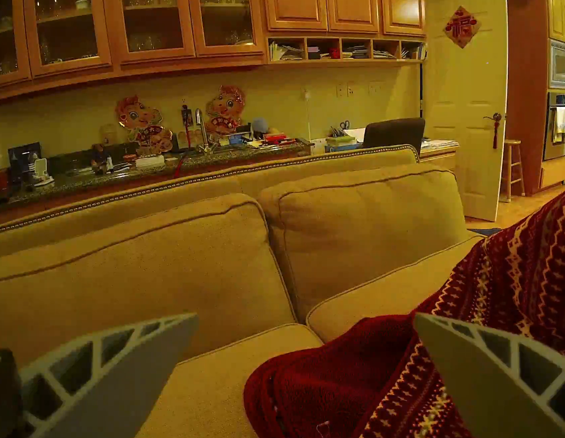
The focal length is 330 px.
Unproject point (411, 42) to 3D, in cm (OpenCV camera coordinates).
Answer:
(98.2, -137.4, 235.0)

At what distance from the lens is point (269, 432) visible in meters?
0.38

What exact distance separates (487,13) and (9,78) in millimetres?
3151

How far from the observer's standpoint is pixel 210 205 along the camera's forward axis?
0.74 m

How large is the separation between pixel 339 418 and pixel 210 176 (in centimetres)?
69.6

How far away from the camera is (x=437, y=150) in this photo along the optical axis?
228.0cm

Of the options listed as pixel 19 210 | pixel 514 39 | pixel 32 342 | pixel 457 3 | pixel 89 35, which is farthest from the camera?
pixel 514 39

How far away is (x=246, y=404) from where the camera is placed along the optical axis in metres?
0.44

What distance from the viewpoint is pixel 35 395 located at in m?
0.07

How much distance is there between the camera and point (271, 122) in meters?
2.32

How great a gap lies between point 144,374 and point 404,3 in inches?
112.11

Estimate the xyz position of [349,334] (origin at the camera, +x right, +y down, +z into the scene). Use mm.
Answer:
(114, 198, 537)

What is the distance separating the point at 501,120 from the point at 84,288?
288.7cm

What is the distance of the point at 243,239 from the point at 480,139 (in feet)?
8.51

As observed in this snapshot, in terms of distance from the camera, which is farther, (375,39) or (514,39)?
(514,39)

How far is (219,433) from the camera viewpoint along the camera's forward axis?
412 mm

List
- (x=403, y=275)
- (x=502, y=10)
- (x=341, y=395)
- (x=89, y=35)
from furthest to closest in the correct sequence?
(x=502, y=10)
(x=89, y=35)
(x=403, y=275)
(x=341, y=395)

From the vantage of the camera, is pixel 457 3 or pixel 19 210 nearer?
pixel 19 210

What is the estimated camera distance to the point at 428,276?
700mm

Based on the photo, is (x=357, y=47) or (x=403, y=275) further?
(x=357, y=47)

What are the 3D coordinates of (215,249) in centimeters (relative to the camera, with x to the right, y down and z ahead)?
(-13.8, 6.2, 67.4)

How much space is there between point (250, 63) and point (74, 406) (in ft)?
6.85

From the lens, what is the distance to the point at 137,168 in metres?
1.58
